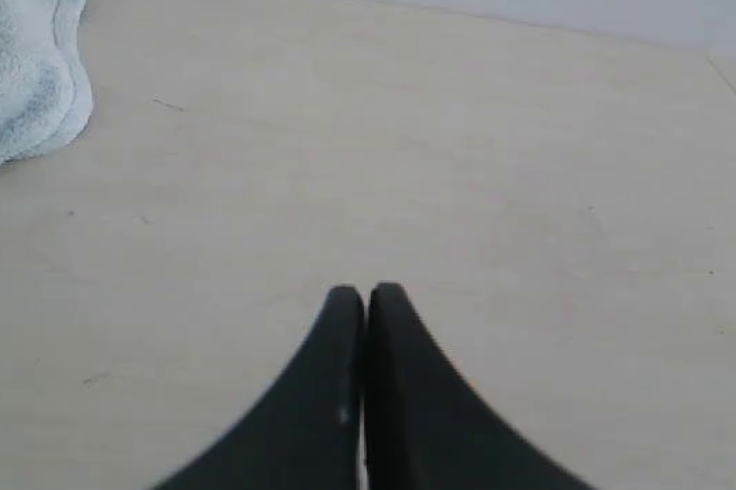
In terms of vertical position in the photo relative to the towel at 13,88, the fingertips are further down.
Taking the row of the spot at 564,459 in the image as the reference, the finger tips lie above it.
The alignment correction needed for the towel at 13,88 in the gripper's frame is 22.0 cm to the left and 4.0 cm down.
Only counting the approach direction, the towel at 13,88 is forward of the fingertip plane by 31.5 cm.
